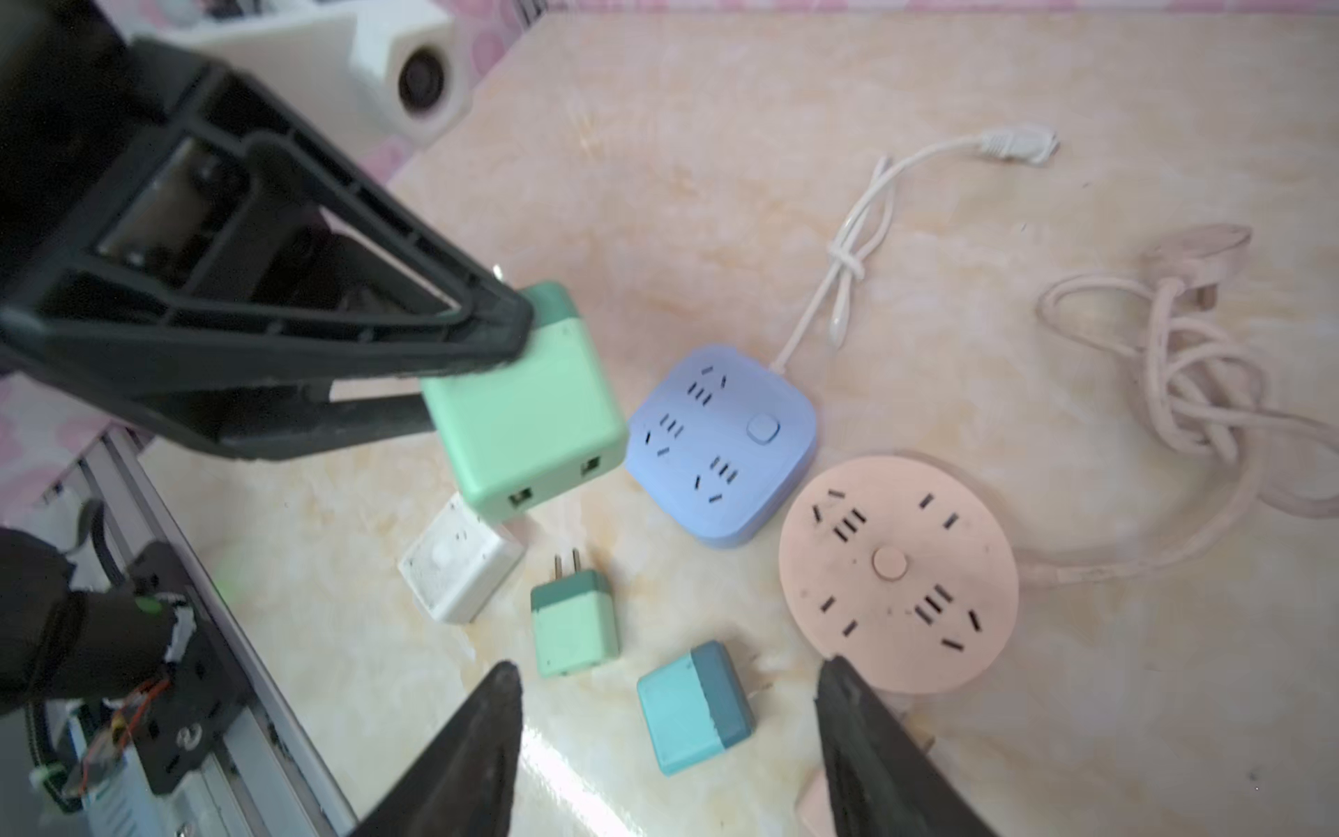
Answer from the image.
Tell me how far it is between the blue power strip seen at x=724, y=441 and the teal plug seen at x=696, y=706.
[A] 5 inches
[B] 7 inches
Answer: [A]
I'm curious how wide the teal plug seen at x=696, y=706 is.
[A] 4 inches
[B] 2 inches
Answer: [B]
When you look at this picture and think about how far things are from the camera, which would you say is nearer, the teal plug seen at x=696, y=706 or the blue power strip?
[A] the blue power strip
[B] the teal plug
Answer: [B]
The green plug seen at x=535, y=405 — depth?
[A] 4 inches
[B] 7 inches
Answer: [A]
